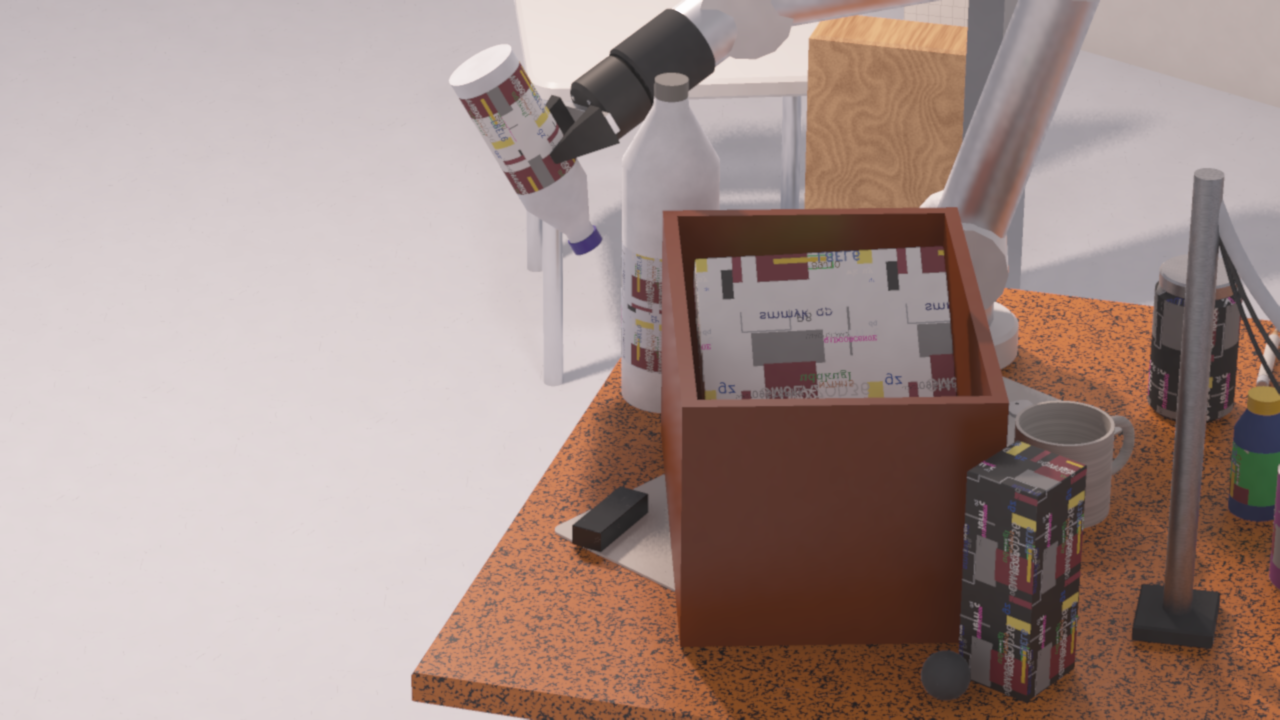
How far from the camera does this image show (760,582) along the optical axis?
318.2 centimetres

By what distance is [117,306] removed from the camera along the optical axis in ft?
18.871

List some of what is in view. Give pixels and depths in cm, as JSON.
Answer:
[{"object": "box", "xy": [825, 325], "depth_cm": 323.9}]

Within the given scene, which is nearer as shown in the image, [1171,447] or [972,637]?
[972,637]

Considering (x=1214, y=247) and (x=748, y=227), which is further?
(x=748, y=227)

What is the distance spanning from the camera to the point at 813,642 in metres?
3.209

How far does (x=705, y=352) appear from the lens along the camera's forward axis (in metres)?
3.230

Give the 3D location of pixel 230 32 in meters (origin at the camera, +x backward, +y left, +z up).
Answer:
(-6.726, 0.702, 0.561)

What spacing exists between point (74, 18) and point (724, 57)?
3.294 m

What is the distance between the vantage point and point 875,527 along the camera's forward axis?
3163mm

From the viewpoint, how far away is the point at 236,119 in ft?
20.943

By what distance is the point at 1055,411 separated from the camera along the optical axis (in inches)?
135.11

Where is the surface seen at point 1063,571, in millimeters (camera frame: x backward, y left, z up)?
(-3118, -336, -168)

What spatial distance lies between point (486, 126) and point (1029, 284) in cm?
235.6

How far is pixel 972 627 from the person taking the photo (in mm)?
3142

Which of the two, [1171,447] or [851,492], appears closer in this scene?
[851,492]

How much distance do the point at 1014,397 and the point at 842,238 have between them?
0.886 ft

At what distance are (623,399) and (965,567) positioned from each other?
1.879 ft
